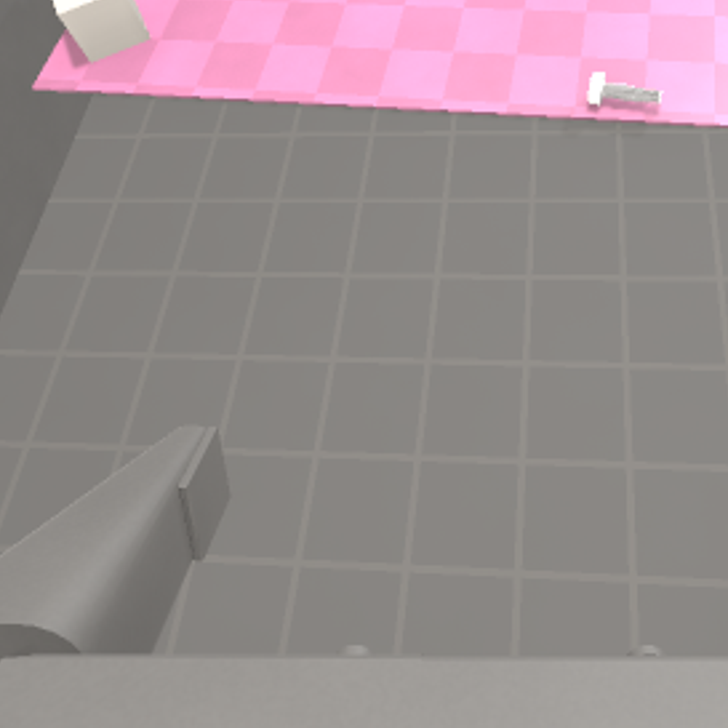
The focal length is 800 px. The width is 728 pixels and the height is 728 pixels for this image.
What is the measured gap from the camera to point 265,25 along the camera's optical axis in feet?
1.458

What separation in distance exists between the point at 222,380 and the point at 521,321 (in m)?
0.129

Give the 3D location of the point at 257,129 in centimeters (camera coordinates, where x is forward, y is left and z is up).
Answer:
(41.5, 5.4, 12.1)

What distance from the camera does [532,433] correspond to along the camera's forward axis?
0.319 m

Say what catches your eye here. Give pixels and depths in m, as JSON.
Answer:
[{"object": "bolt", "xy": [620, 92], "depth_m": 0.363}, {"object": "cube", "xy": [97, 9], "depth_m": 0.432}]

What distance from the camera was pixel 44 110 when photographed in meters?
0.821

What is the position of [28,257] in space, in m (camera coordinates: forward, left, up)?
(0.410, 0.158, 0.053)

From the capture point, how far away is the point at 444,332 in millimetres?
345

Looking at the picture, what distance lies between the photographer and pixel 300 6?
0.445 metres

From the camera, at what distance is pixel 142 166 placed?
42.0 cm

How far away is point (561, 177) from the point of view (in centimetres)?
36.4

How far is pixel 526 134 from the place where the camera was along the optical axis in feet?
1.240
